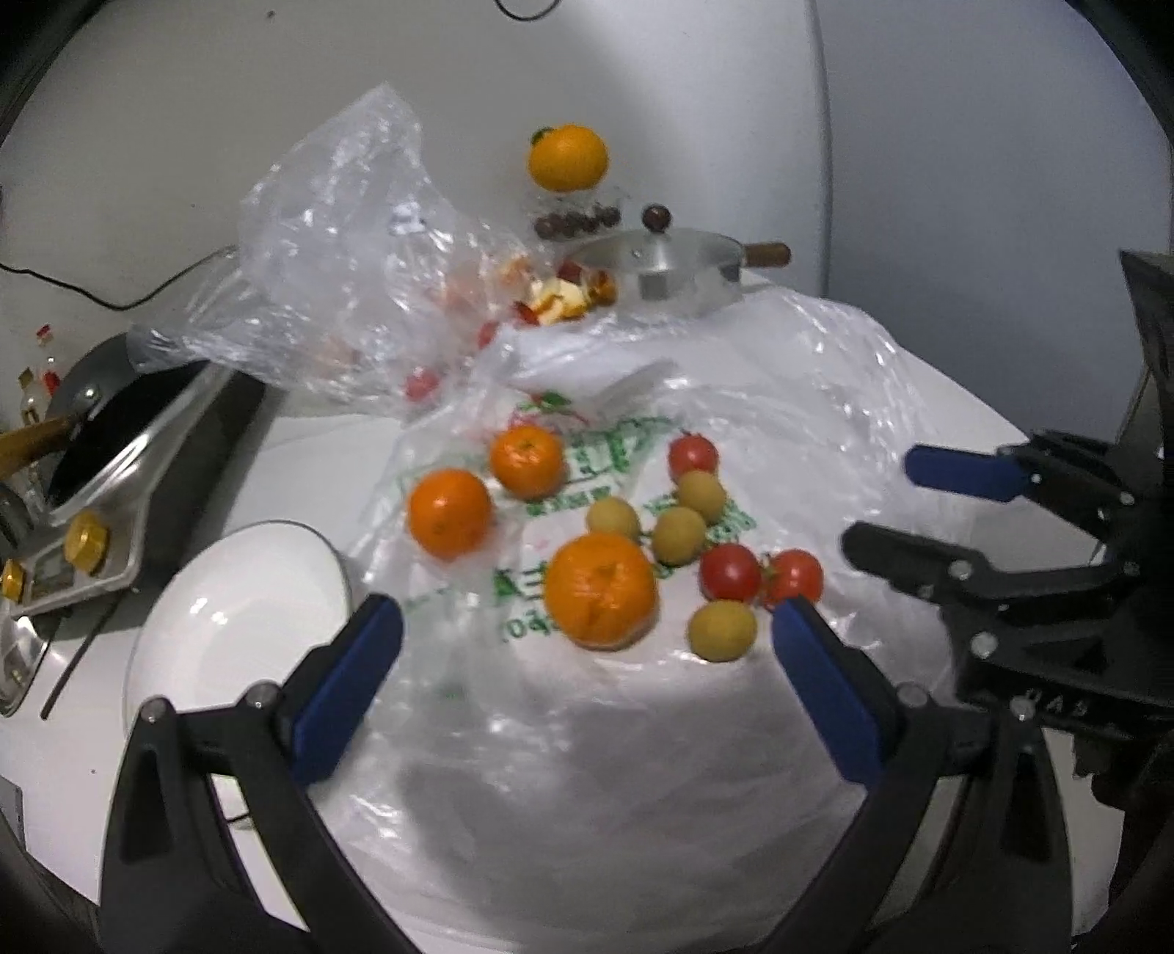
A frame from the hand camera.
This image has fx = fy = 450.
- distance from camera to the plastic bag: 6.1 in
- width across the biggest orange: 1.7 in
